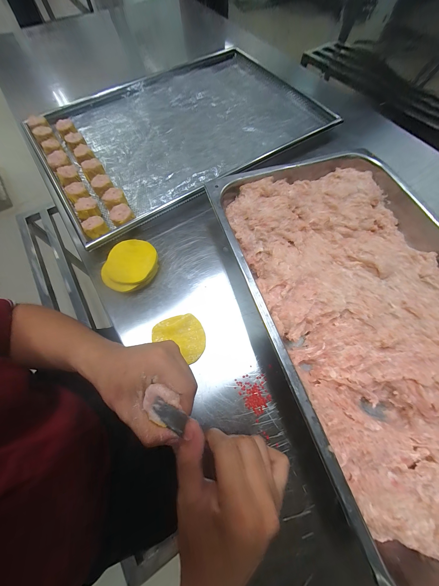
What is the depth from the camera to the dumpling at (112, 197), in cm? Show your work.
Opposite edges: (101, 202), (124, 194)
Physical size across the line of sight: about 4.5 cm
Size in the image = sqrt((124 - 101)^2 + (202 - 194)^2) = 24 px
Focal length: about 200 px
Distance = focal length * physical size / size in the image = 200 * 4.5 / 24 = 37.5 cm
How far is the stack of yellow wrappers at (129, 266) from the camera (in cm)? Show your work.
Opposite edges: (101, 267), (158, 267)
Physical size across the line of sight: about 9.4 cm
Size in the image = 158 - 101 = 57 px
Distance = focal length * physical size / size in the image = 200 * 9.4 / 57 = 33.0 cm
